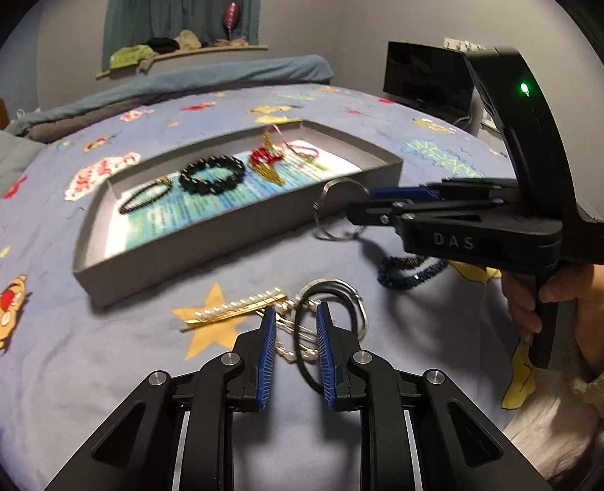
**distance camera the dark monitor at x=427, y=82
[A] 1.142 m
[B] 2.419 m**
[A] 1.142 m

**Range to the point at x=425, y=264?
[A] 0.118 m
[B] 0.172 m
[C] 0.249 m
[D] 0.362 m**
[B] 0.172 m

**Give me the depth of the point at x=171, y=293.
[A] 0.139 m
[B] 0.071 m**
[A] 0.139 m

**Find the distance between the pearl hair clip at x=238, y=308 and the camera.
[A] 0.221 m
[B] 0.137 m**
[B] 0.137 m

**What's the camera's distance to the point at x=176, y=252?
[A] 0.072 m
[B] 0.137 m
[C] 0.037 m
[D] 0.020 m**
[B] 0.137 m

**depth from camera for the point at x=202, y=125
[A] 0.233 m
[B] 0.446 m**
[B] 0.446 m

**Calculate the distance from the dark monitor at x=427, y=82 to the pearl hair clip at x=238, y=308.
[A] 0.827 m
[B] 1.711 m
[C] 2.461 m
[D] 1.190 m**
[B] 1.711 m

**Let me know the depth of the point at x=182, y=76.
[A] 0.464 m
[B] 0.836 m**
[B] 0.836 m

